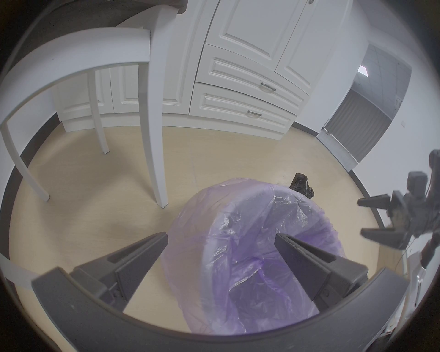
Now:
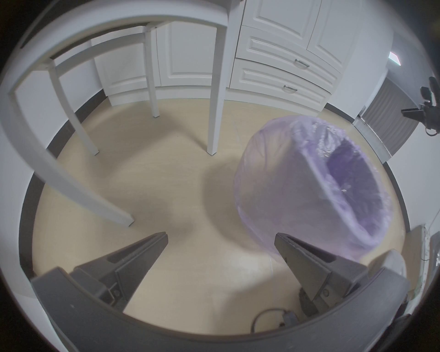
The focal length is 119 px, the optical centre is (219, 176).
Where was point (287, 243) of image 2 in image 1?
on the gripper
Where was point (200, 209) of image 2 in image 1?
[153, 275]
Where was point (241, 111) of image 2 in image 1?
[200, 142]
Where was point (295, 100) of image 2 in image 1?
[260, 125]
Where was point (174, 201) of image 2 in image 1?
hidden
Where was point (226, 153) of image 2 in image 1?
[178, 203]
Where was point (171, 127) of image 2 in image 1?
[119, 168]
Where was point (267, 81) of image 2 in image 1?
[229, 107]
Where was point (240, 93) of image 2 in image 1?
[200, 120]
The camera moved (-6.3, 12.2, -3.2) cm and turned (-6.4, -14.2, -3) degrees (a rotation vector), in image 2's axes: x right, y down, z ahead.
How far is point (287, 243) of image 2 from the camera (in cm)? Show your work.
Match in image 1: it moves with the camera, so can't triangulate
Depth ≈ 6.8 cm
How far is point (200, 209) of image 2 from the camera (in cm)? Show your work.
Match in image 1: (153, 275)
Lens distortion: too large to triangulate
Depth ≈ 30.6 cm
